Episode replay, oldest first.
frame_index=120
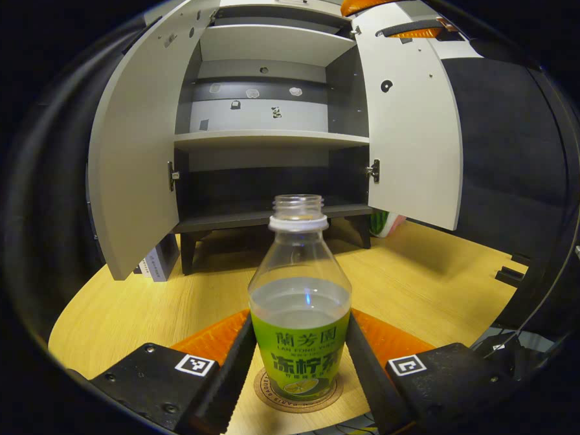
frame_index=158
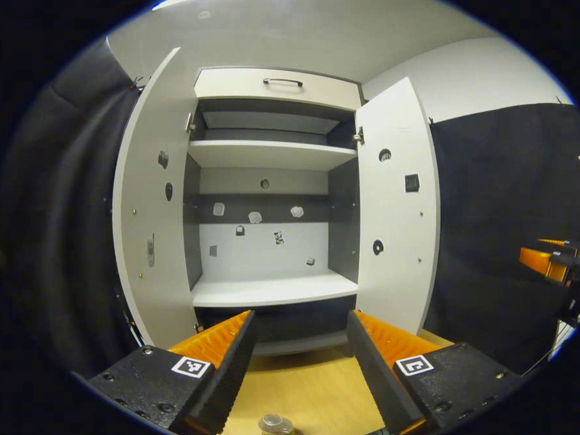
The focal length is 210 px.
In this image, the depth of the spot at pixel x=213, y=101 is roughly 45.9cm.
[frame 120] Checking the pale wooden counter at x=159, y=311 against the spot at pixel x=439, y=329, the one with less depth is the spot at pixel x=439, y=329.
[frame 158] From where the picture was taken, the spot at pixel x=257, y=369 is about 48.6cm away.
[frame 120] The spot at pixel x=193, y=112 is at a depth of 53.8cm.
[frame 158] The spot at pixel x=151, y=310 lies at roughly 21.7cm from the camera.
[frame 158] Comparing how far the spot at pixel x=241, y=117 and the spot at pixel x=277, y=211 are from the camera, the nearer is the spot at pixel x=241, y=117.
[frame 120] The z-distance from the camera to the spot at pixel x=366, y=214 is 50.0cm.
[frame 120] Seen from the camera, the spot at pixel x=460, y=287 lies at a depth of 28.7cm.
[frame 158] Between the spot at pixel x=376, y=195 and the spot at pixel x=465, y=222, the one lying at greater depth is the spot at pixel x=465, y=222.
